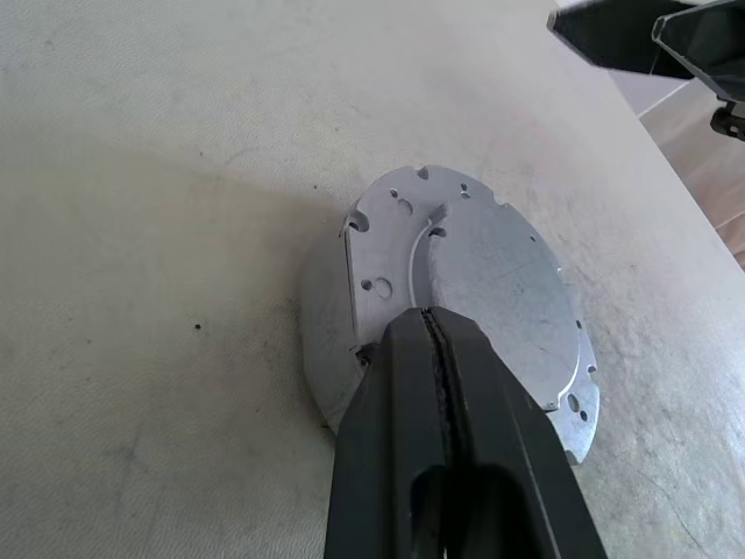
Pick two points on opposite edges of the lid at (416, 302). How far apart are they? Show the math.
Physical size ≈ 8.6 cm
Edge pixels: (301, 287), (583, 325)
Size in the image = √((583 - 301)² + (325 - 287)²) = 285 px
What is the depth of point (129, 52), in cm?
13.5
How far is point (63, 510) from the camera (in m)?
0.082
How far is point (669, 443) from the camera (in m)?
0.221
